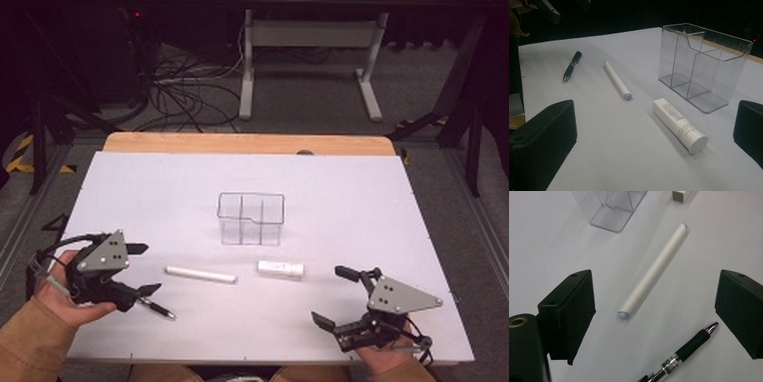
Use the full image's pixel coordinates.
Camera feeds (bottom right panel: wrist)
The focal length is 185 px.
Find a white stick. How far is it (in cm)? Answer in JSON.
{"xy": [655, 267], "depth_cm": 22.6}
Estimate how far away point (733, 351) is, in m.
0.184
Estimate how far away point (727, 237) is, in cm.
23.8
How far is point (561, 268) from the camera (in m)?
0.267
